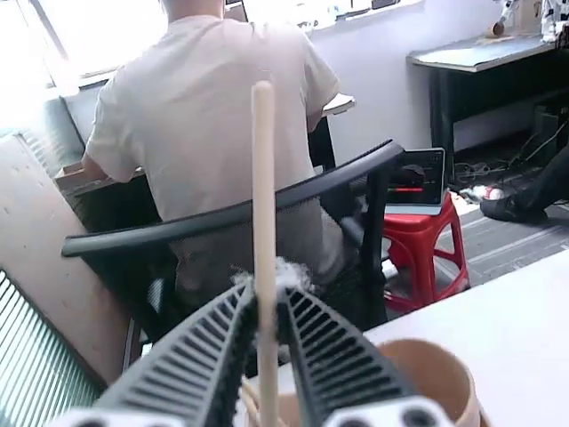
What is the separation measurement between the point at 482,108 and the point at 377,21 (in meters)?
0.779

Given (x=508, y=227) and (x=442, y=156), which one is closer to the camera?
(x=442, y=156)

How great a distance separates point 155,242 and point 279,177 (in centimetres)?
27.8

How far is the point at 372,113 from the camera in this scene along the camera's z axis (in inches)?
86.11

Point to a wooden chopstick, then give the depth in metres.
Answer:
[262, 178], 0.131 metres

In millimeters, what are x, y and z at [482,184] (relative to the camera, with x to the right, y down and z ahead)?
(1120, -167, 2279)

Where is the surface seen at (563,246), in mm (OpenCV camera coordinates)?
(1169, 137, 1686)

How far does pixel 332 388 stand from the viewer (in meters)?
0.087

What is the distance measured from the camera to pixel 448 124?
2.215 metres

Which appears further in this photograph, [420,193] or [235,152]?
[420,193]

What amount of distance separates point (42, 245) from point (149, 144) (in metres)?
0.560

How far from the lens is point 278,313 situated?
12.6 centimetres

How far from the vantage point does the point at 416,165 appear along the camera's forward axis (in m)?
1.401

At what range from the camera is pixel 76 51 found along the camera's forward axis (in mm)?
1720

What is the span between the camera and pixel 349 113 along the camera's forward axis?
2.152 metres

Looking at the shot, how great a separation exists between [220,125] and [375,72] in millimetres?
1635

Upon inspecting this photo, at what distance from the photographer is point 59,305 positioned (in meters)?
1.040

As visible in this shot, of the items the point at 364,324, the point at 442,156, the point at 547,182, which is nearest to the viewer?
the point at 364,324
